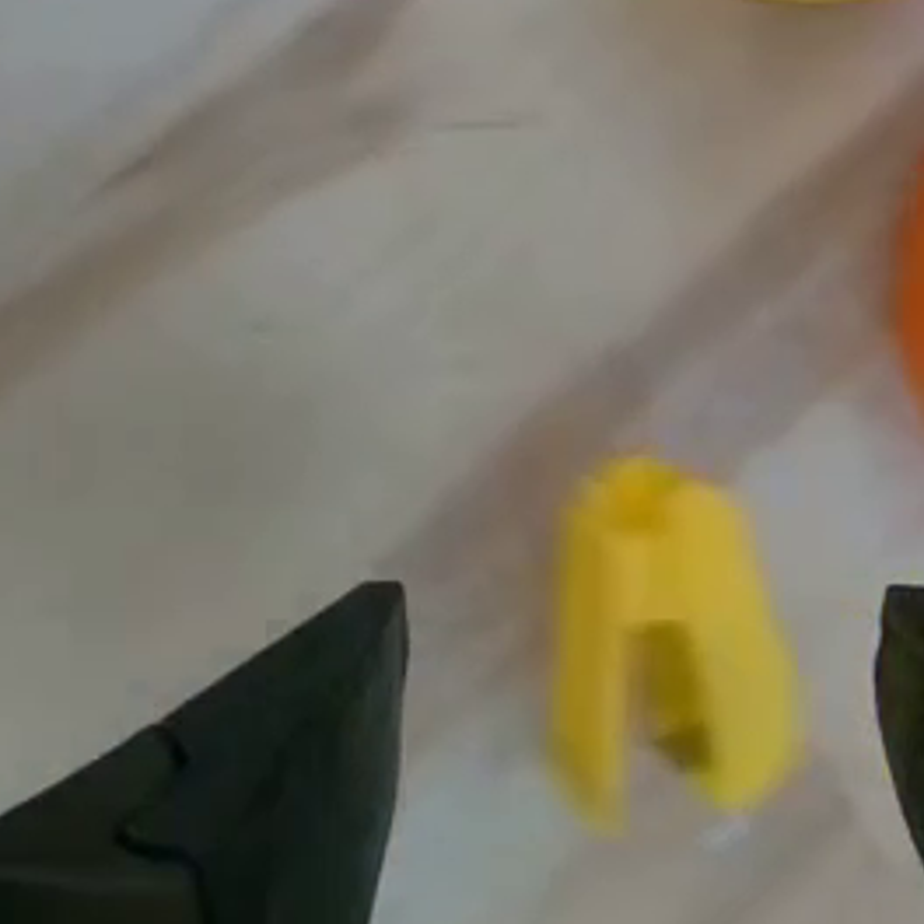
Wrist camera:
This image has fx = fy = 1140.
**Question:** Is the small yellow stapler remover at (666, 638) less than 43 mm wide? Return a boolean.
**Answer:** True

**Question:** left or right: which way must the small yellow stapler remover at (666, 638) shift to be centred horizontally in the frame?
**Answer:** left

